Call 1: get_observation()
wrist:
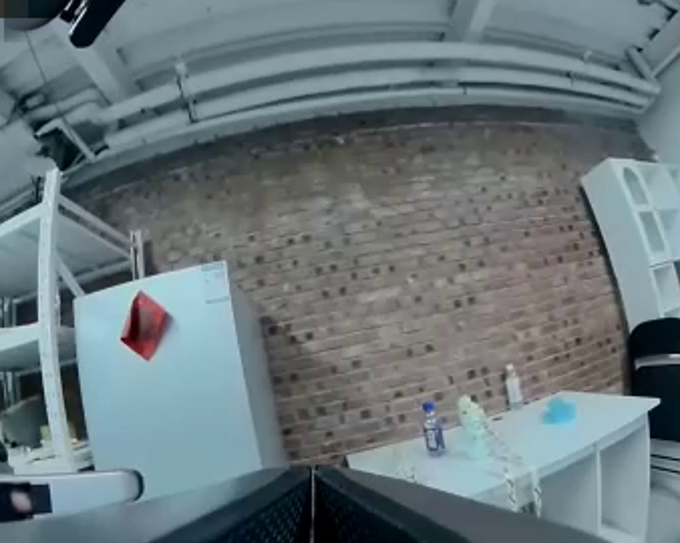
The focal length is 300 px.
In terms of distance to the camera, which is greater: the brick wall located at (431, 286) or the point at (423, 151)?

the point at (423, 151)

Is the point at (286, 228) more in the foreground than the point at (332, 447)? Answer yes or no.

no

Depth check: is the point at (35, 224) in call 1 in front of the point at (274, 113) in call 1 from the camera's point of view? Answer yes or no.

yes

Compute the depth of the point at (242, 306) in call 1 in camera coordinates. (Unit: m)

~0.95 m

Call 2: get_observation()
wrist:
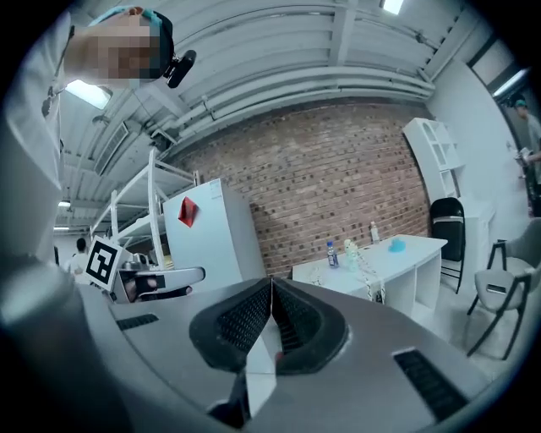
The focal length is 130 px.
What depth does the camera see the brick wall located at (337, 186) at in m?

~1.15 m

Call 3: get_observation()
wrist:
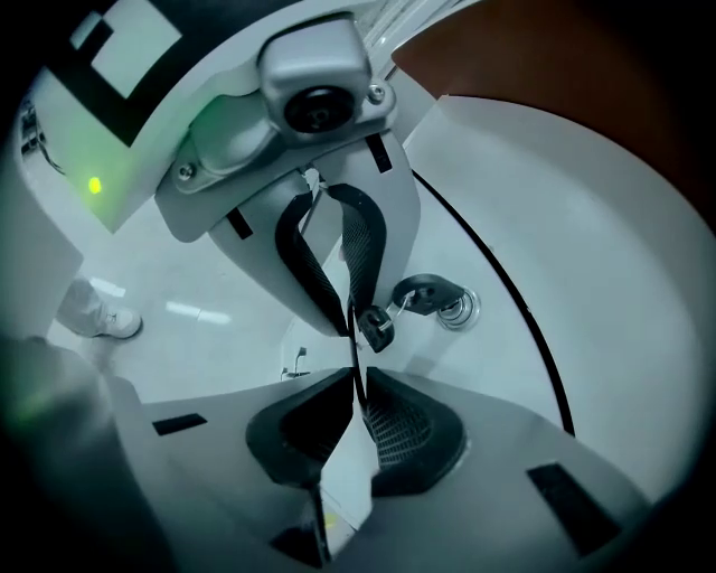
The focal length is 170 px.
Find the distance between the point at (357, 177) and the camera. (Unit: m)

~0.08 m

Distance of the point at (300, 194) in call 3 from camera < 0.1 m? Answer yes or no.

yes

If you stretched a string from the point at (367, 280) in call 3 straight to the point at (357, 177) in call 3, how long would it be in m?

~0.06 m

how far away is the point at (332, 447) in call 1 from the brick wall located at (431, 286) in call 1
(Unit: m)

~0.89 m

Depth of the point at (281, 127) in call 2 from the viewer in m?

~1.26 m

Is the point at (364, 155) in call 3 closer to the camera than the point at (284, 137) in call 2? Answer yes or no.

yes

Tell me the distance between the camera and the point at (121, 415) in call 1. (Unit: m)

~0.66 m

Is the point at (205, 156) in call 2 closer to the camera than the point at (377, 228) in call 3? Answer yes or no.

no

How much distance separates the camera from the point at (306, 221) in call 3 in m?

~0.49 m

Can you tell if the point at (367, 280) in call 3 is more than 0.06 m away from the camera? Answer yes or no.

yes

